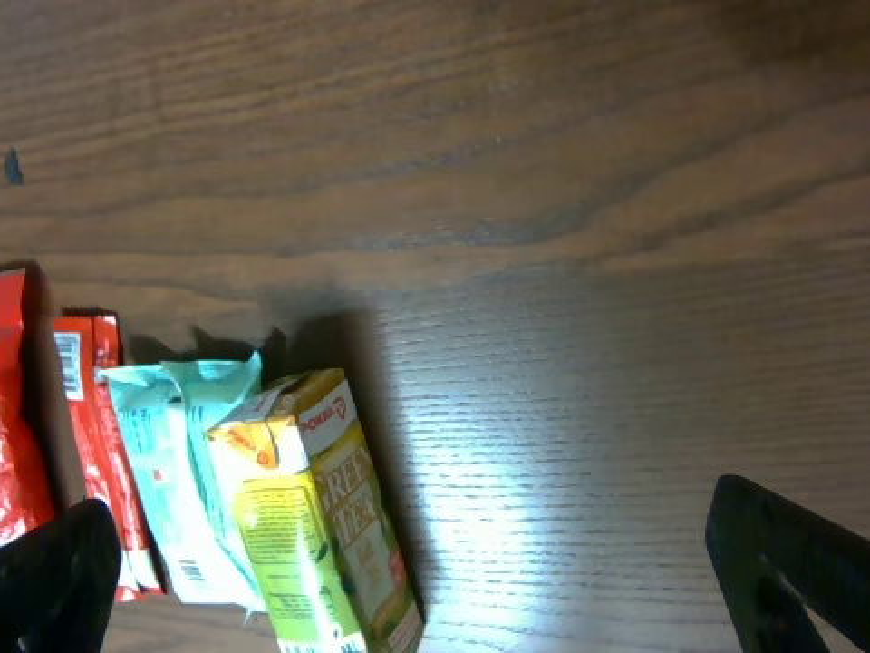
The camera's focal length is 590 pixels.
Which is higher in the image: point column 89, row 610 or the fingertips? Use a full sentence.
In the image, the fingertips appear higher than point column 89, row 610.

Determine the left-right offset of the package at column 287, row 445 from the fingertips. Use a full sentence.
Lining my fingers up with the package at column 287, row 445 takes a sideways move of 3.9 cm left.

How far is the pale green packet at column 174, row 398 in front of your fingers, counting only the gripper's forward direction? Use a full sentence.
Moving straight along its axis, the tool tip reaches the level of the pale green packet at column 174, row 398 after 14.4 cm.

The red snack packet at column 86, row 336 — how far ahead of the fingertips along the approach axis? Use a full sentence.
To be level with the red snack packet at column 86, row 336, the gripper must still advance 18.0 cm.

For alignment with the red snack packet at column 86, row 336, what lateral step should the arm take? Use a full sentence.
Lining my fingers up with the red snack packet at column 86, row 336 takes a sideways move of 15.0 cm left.

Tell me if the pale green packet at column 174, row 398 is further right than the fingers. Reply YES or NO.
NO.

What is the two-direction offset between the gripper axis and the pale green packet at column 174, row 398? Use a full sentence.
Aligning the claw with the pale green packet at column 174, row 398 in the end effector's frame takes 9.6 cm left and 6.3 cm down.

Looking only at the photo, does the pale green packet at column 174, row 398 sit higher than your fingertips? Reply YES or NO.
YES.

